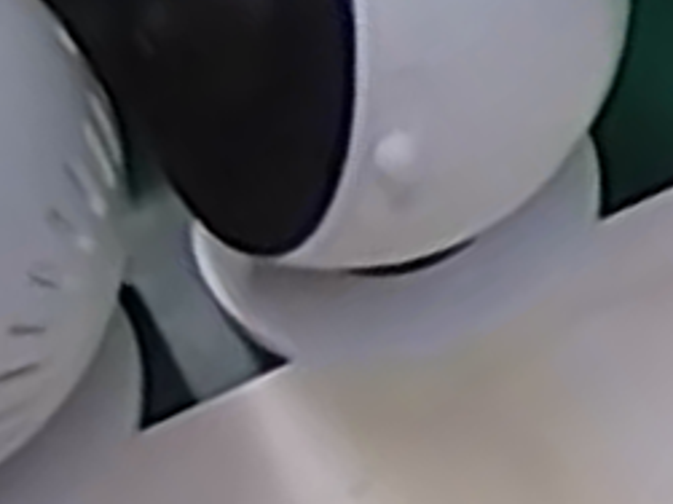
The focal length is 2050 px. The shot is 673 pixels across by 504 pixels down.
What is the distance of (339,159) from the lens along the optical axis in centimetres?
34.7

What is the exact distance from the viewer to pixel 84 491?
1.349ft

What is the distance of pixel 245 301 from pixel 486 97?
9.7cm

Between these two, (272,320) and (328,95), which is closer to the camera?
(328,95)

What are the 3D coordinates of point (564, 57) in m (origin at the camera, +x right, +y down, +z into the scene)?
(0.040, -0.034, 0.358)

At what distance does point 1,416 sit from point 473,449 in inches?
3.72

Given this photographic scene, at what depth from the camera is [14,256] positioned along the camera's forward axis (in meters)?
0.34

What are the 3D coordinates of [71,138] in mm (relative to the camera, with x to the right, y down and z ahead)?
(-44, -19, 351)

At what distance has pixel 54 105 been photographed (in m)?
0.35

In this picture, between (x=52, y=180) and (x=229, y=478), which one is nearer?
(x=52, y=180)

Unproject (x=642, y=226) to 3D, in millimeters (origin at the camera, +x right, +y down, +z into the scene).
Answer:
(64, -5, 424)

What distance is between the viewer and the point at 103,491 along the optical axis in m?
0.41

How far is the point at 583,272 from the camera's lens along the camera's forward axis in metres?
0.42

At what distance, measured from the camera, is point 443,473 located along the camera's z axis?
1.298ft

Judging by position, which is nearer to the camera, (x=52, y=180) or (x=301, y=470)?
(x=52, y=180)

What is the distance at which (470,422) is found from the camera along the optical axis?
403 mm

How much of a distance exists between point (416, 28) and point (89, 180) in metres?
0.06

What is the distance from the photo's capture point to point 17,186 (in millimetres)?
338

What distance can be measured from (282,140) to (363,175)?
0.070 feet

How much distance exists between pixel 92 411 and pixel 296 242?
2.83 inches

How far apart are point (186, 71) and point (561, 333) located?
0.308 feet
